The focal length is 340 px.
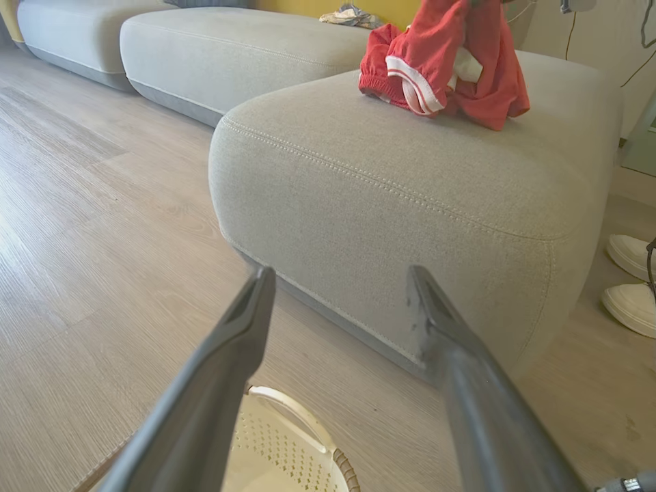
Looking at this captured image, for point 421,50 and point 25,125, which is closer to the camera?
point 421,50

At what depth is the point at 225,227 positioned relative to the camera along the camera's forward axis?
24.40 inches

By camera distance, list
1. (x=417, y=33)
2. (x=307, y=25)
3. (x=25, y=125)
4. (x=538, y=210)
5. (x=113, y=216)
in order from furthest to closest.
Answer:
1. (x=25, y=125)
2. (x=307, y=25)
3. (x=113, y=216)
4. (x=417, y=33)
5. (x=538, y=210)

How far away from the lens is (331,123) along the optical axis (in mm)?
462

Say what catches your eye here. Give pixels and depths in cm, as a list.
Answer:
- basket [287, 436]: 39.0 cm
- clothing [448, 62]: 37.6 cm

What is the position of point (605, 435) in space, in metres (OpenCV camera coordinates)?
(0.439, 0.303, 0.499)

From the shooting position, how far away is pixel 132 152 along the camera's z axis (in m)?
1.146

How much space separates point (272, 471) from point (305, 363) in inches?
6.68

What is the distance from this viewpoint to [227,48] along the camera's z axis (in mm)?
1000

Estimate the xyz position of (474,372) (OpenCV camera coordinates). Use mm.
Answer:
(30, 26, 69)

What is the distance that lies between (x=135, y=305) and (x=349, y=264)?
1.515 feet

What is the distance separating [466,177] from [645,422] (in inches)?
21.55

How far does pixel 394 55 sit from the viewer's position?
423mm

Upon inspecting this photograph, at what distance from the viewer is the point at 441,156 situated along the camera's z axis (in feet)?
1.276

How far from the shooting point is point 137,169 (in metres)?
1.062

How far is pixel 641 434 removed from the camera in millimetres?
498

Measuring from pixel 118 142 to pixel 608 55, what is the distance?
6.178ft

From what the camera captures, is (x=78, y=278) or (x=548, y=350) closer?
(x=548, y=350)
